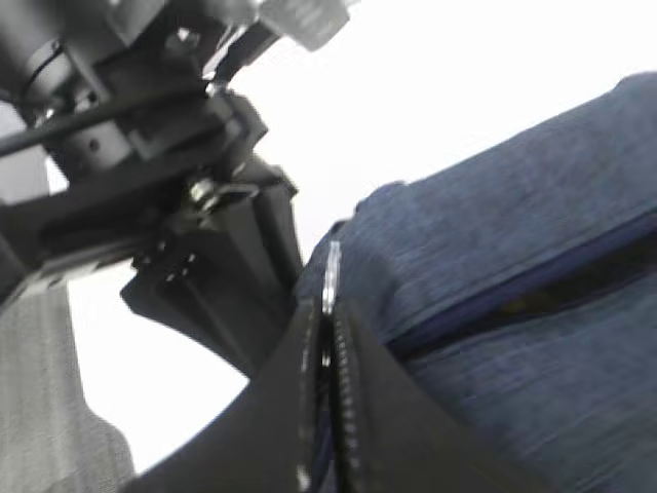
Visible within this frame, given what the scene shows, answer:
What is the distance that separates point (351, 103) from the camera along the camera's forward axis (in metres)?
0.592

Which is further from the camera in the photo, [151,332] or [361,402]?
[151,332]

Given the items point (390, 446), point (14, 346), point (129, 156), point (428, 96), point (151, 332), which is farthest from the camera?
point (14, 346)

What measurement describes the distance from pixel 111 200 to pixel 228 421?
10.2cm

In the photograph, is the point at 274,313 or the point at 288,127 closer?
the point at 274,313

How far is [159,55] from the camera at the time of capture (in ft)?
0.598

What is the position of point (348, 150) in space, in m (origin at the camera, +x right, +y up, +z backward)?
(0.019, 0.084, -0.546)

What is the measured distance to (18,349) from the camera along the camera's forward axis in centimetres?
158.6

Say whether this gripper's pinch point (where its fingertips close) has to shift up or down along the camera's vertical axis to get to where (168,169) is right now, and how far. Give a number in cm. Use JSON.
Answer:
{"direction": "up", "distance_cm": 4.4}

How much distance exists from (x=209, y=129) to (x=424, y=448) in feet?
0.451

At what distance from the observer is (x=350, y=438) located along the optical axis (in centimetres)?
6.8

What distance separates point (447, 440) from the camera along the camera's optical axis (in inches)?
2.61

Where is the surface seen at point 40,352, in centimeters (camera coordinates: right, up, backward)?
(-88.7, -38.2, -155.2)

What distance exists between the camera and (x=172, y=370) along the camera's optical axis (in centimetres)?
41.1

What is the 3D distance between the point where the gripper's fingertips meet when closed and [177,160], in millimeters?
81

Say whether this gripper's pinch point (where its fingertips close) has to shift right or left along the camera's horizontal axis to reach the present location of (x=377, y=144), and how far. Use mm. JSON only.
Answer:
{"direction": "right", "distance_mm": 51}

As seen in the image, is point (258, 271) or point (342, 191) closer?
point (258, 271)

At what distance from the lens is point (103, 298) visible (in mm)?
487

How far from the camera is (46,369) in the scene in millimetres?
1499

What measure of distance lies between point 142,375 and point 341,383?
376 mm

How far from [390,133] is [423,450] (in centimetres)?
49.5

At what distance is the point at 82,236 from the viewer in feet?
0.504

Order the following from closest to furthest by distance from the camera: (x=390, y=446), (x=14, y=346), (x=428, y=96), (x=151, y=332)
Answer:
1. (x=390, y=446)
2. (x=151, y=332)
3. (x=428, y=96)
4. (x=14, y=346)

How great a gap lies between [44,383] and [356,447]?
5.511 feet

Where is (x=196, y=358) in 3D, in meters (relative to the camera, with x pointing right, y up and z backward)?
(-0.110, -0.107, -0.413)

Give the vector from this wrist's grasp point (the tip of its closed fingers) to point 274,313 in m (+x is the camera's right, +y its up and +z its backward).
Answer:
(-0.019, -0.005, -0.056)

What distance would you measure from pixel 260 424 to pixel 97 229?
4.39 inches
